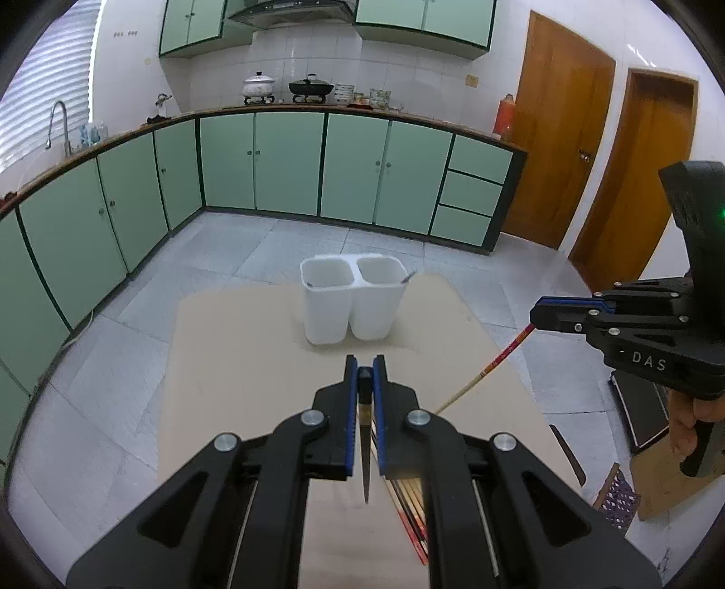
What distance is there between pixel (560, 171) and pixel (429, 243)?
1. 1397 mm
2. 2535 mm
1.

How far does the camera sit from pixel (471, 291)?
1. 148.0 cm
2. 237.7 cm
1.

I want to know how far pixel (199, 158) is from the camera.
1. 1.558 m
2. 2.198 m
1.

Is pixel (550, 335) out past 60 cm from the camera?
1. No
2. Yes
2.

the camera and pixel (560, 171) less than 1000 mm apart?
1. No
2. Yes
1.

